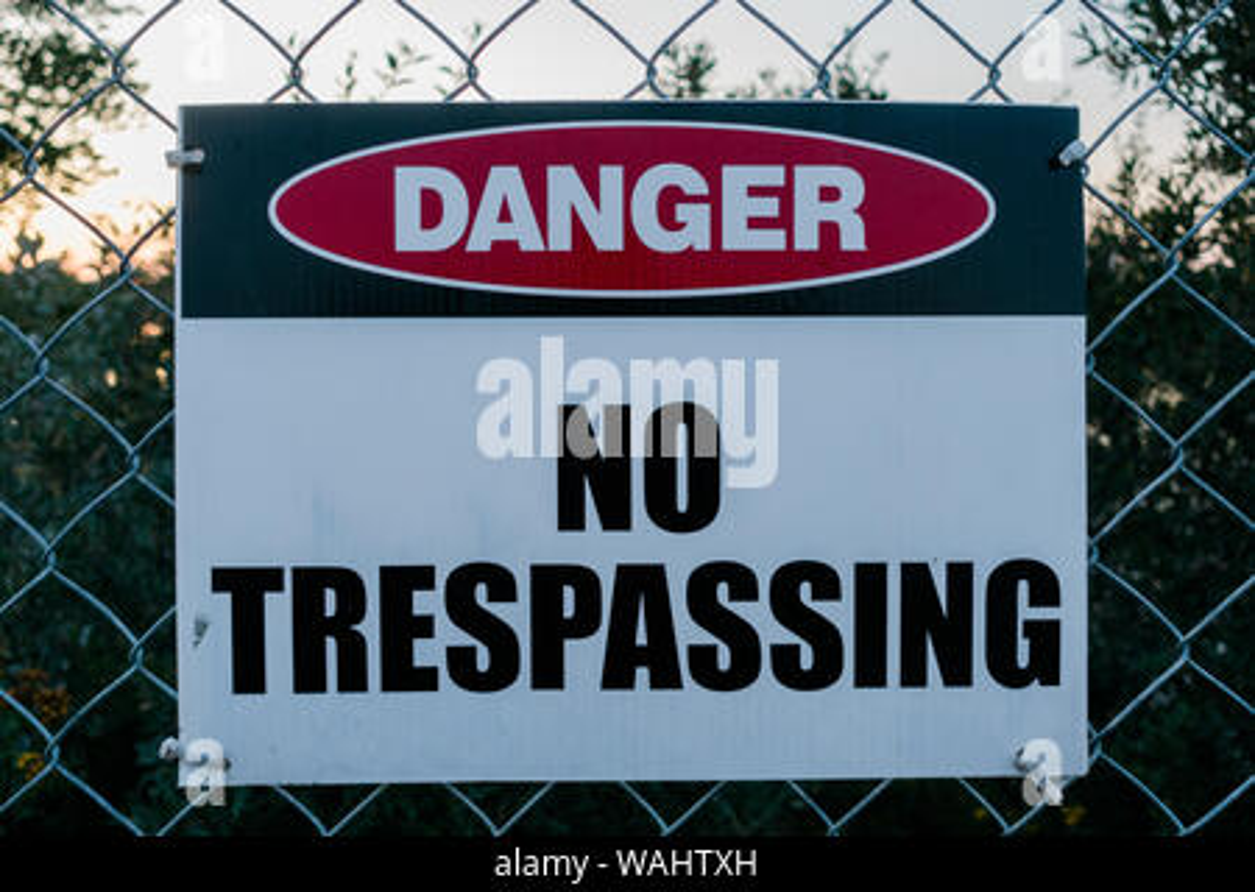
Question: Any idea how wide the warning sign at pixel (628, 439) is?
Options: 24.1 inches | 14.1 inches | 8.2 inches | 4.8 inches
Answer: 14.1 inches

